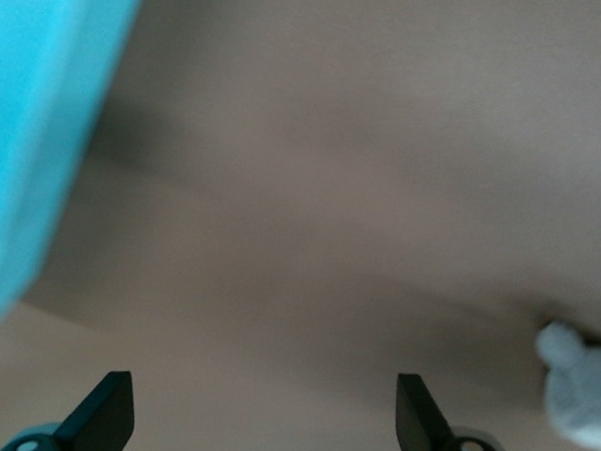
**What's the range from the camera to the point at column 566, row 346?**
37.6 centimetres.

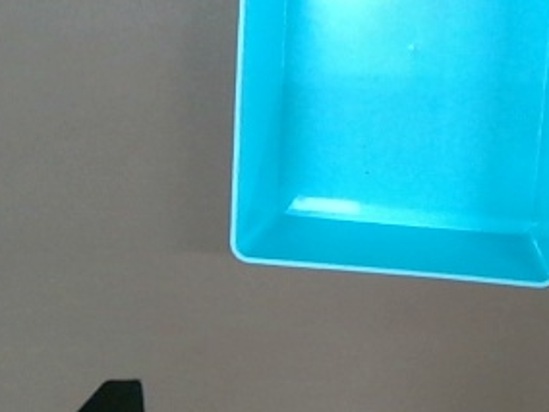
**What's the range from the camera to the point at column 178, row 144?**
66.6 centimetres.

